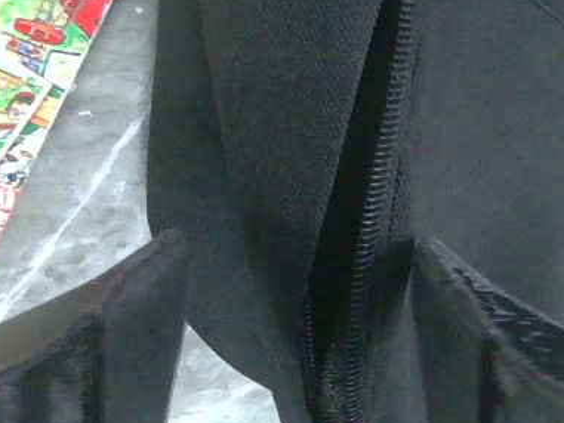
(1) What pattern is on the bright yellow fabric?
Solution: The fabric is plain black, not yellow.
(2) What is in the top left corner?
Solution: A colorful illustrated printed item
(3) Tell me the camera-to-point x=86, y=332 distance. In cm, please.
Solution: Around 8.8 cm.
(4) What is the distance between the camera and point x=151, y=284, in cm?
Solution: Around 10.9 cm.
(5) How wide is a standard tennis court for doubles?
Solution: A doubles tennis court is 10.97 meters (36 feet) wide.
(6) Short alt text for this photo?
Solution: Partly open black zippered fabric item
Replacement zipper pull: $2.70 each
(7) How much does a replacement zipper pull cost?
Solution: A replacement zipper pull costs $2.70.
